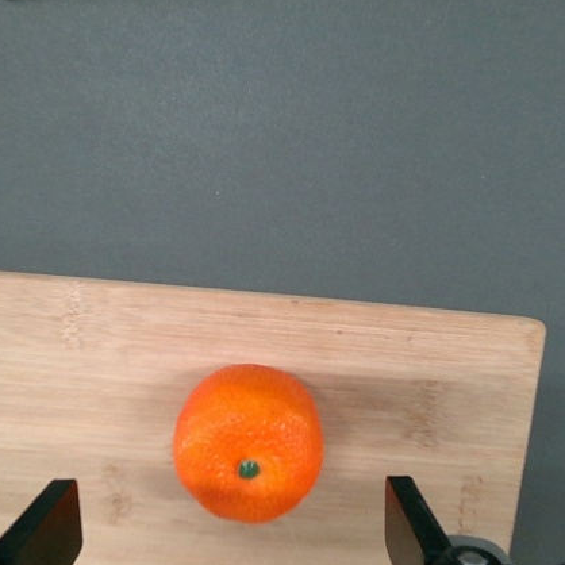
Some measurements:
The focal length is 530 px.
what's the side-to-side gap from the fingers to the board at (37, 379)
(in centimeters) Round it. Roughly 11 centimeters left.
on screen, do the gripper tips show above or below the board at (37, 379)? In the shot, the gripper tips are below the board at (37, 379).
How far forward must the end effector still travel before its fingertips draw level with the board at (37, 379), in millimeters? Roughly 108 millimeters.
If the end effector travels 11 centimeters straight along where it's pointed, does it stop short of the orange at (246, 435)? No
